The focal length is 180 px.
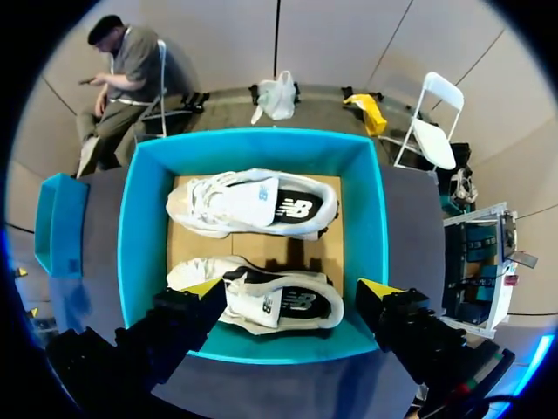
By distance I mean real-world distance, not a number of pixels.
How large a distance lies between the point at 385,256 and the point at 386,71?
1641 millimetres

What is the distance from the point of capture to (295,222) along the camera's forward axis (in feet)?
0.935

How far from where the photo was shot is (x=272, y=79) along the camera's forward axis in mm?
1178

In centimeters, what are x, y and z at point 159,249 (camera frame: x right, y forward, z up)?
(-25.2, 27.9, -6.6)

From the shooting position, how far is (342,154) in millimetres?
278

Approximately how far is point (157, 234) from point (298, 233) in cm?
26.2

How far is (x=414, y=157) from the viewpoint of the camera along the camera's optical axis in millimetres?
1338

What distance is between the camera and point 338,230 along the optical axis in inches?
13.56

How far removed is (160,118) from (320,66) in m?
1.418

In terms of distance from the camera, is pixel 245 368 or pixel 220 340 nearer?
pixel 220 340

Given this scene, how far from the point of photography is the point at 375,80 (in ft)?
3.838

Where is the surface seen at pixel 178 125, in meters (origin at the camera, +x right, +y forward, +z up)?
(-0.961, 1.210, 0.759)

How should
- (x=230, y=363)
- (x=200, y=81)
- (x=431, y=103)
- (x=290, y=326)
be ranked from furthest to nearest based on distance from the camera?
(x=431, y=103) > (x=200, y=81) > (x=230, y=363) > (x=290, y=326)

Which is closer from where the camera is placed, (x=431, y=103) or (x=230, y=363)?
(x=230, y=363)

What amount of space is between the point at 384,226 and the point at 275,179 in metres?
0.157

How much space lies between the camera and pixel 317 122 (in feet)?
4.286

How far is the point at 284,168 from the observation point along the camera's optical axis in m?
0.333

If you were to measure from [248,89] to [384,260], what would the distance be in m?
1.592

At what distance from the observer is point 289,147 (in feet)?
0.861

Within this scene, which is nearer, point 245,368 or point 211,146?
point 211,146

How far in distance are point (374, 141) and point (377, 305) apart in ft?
5.056

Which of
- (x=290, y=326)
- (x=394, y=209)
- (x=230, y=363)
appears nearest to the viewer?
(x=290, y=326)

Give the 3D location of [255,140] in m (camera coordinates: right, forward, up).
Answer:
(-0.050, 0.240, 0.103)
